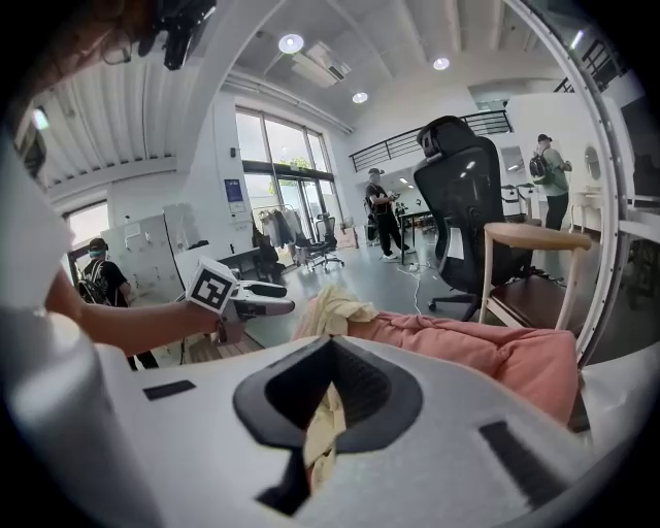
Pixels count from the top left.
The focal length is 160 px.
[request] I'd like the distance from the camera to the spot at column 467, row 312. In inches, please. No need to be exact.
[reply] Approximately 30 in.
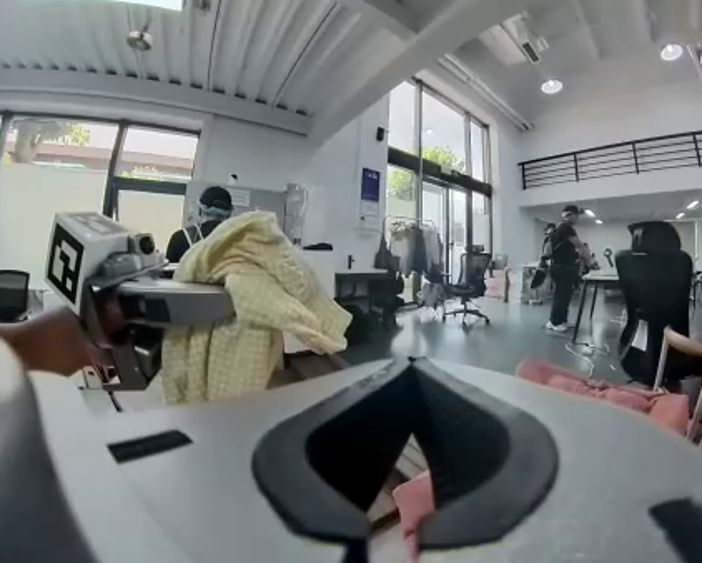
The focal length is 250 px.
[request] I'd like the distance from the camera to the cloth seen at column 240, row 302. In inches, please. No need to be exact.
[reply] Approximately 8 in.
